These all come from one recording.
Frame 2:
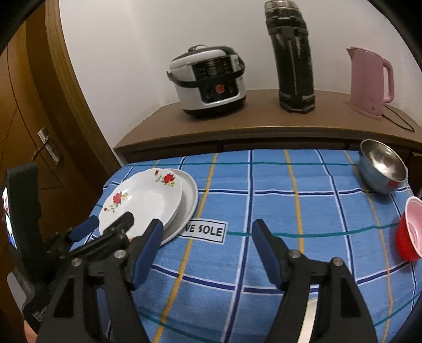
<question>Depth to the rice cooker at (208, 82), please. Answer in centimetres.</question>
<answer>35.4 centimeters</answer>
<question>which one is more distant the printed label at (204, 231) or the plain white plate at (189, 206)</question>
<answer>the plain white plate</answer>
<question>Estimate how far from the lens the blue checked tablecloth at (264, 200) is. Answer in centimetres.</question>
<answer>24.8 centimeters</answer>
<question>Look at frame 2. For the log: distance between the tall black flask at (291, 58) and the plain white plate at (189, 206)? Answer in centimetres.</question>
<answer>39.7 centimeters</answer>
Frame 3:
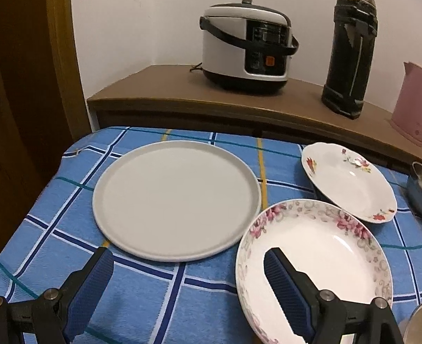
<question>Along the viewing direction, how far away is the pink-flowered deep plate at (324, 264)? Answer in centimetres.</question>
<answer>18.5 centimeters</answer>
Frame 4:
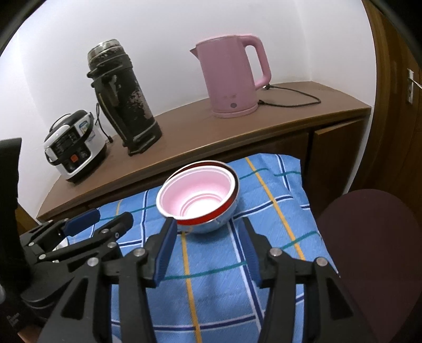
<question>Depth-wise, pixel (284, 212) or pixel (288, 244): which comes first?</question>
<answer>pixel (288, 244)</answer>
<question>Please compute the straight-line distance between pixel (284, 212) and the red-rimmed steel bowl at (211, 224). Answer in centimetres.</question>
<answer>12.1 centimeters</answer>
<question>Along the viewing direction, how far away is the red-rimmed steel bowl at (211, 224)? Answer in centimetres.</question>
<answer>19.9 centimeters</answer>
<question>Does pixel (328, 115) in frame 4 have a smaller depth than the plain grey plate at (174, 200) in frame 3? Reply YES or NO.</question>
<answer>NO</answer>
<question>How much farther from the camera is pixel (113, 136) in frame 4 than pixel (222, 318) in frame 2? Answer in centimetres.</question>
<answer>51.6 centimeters</answer>
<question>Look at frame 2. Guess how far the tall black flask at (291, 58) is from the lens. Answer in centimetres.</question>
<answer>25.2 centimeters</answer>
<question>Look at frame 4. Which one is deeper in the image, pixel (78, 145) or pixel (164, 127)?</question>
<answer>pixel (164, 127)</answer>
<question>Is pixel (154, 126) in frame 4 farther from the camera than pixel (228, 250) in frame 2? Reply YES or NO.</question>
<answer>YES</answer>
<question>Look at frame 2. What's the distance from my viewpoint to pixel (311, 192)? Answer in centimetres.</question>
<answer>23.1 centimeters</answer>
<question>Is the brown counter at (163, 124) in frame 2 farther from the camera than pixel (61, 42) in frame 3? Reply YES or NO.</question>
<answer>YES</answer>
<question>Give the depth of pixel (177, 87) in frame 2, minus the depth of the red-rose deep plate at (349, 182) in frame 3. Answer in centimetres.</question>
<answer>10.5 centimeters</answer>
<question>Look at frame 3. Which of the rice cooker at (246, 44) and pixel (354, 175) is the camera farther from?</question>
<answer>the rice cooker at (246, 44)</answer>
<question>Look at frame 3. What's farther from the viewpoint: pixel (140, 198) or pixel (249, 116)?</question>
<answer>pixel (249, 116)</answer>
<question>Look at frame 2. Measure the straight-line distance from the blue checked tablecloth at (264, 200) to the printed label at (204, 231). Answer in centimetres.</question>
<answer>10.5 centimeters</answer>
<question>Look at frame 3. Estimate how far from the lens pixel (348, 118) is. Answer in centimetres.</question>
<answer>42.1 centimeters</answer>
